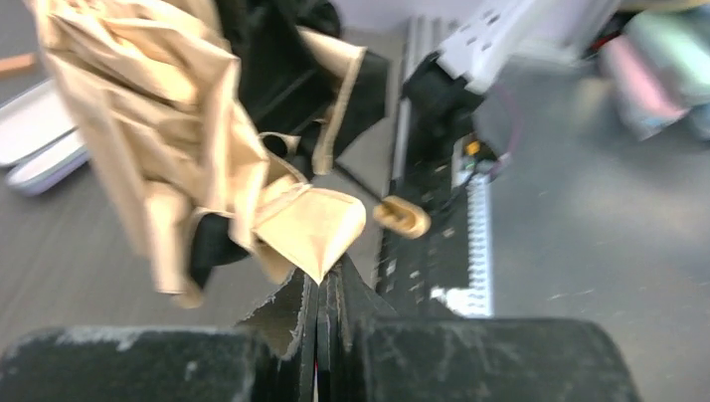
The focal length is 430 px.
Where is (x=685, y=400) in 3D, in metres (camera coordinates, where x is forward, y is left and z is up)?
(0.477, -0.354, -0.214)

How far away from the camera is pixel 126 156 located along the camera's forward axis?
174 mm

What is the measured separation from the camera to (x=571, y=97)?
0.70m

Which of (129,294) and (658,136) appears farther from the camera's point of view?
(658,136)

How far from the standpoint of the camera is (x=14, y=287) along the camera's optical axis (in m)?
0.44

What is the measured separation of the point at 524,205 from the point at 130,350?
0.60 meters

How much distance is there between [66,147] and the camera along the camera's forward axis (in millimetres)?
493

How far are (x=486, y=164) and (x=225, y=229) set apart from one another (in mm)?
484

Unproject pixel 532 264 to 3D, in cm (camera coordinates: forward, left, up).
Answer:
(53.8, -21.7, -7.8)

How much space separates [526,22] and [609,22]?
1.315 feet

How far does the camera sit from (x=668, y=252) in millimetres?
572

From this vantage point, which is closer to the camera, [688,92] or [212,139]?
[212,139]

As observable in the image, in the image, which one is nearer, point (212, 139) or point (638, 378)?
point (212, 139)

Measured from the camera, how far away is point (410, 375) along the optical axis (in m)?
0.03

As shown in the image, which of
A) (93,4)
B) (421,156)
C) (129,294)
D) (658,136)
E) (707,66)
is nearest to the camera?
(93,4)

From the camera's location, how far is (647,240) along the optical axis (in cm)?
57.8

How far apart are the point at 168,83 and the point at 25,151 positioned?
0.48 meters

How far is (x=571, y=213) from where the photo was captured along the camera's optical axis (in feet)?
1.92

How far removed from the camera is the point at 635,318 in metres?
0.52

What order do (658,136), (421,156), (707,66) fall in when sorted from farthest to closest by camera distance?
(658,136) → (707,66) → (421,156)

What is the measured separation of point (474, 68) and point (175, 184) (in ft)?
1.20

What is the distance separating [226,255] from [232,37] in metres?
0.10

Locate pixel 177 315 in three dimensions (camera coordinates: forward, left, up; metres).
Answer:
(0.451, 0.191, -0.123)
